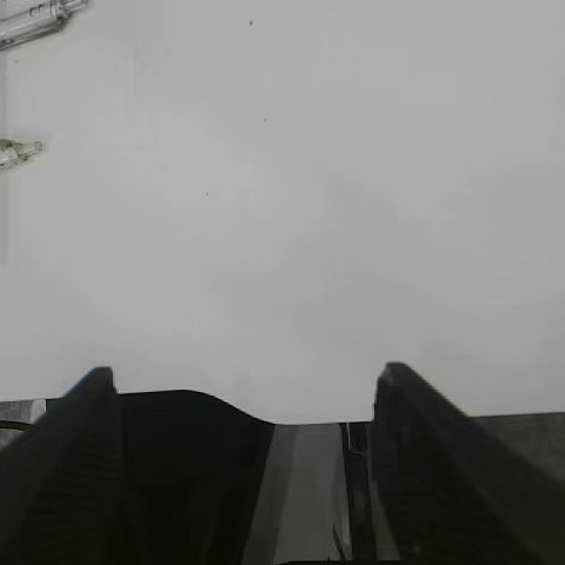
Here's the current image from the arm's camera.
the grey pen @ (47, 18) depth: 32 centimeters.
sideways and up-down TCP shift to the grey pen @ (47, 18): Left: 10 centimeters / up: 6 centimeters.
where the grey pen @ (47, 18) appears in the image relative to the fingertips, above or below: Above.
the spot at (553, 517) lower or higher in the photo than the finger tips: Lower.
